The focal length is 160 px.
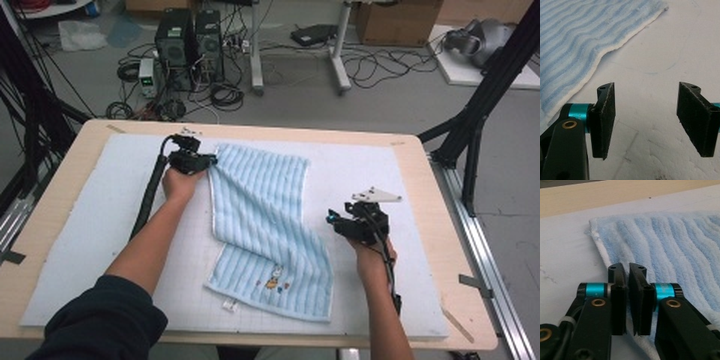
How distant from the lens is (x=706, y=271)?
139 millimetres

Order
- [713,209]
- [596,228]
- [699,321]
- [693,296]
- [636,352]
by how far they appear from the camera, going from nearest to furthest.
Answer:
1. [699,321]
2. [636,352]
3. [693,296]
4. [596,228]
5. [713,209]

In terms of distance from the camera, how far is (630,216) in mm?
161

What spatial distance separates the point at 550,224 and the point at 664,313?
0.124 meters

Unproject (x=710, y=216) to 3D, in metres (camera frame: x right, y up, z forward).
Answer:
(0.088, 0.060, 0.192)

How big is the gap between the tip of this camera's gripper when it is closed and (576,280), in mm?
35

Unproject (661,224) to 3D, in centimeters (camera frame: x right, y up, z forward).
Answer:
(3.1, 4.5, 16.4)

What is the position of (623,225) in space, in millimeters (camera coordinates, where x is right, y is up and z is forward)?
(-6, 40, 147)

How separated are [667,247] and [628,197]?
9.2cm

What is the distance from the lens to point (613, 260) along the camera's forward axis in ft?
0.404

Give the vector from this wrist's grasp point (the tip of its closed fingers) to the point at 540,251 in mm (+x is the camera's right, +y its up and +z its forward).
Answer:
(-67, 21, 7)

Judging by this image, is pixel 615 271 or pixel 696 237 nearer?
pixel 615 271

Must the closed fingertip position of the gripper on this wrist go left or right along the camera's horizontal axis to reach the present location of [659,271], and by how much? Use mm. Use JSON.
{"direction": "right", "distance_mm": 25}

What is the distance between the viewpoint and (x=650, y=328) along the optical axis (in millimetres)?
81

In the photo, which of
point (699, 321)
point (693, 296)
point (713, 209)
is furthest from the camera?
point (713, 209)

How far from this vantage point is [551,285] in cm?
10.8

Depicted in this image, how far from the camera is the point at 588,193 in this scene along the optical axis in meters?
0.186

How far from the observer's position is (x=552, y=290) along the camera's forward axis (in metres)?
0.106

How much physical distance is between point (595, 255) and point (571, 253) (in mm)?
19

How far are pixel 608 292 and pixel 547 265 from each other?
0.065 metres

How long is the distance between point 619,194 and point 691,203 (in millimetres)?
91

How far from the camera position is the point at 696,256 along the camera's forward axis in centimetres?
14.9

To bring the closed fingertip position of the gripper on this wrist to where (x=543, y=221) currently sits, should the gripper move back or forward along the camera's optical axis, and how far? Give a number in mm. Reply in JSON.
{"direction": "forward", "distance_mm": 24}

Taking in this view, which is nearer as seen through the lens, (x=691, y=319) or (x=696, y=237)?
(x=691, y=319)

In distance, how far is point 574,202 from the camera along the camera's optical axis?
6.65 inches

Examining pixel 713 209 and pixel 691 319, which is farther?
pixel 713 209

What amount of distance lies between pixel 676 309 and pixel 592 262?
3.09 inches
